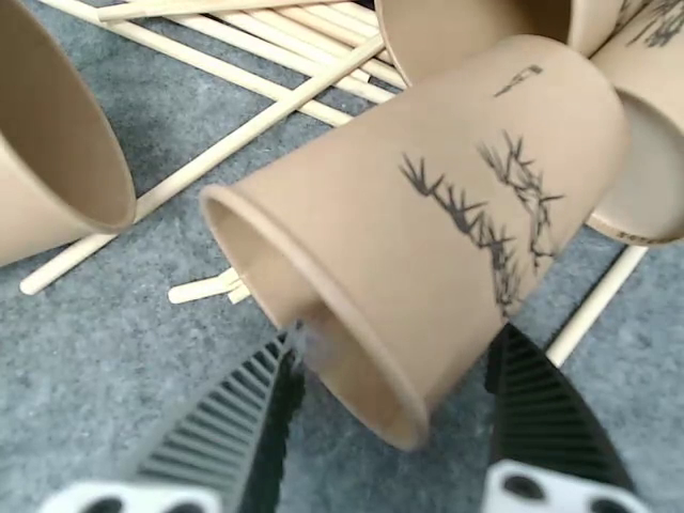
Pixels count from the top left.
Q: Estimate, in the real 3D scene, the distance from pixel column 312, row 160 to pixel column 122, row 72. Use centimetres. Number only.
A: 12.4
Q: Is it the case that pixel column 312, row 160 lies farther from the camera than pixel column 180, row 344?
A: no
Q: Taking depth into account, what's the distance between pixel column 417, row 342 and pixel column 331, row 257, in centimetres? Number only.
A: 2.2
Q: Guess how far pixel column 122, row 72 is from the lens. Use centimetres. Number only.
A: 17.7
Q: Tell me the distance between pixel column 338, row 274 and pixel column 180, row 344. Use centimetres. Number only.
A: 9.2
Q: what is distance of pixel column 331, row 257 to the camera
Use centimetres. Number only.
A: 7.9
